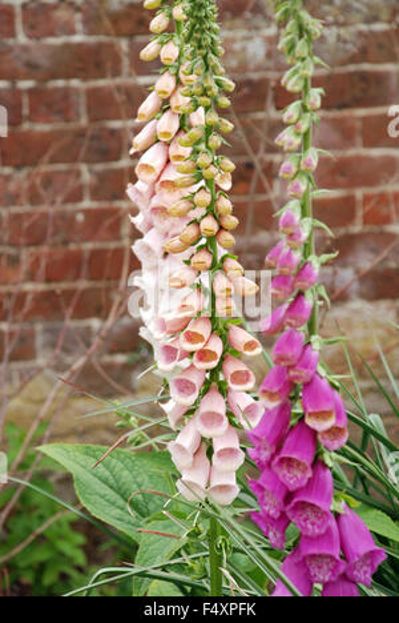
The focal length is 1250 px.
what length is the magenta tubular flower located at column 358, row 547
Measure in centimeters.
4.8
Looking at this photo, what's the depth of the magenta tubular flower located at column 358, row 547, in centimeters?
71.2
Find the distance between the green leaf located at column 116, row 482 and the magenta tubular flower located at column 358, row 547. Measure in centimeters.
30.9
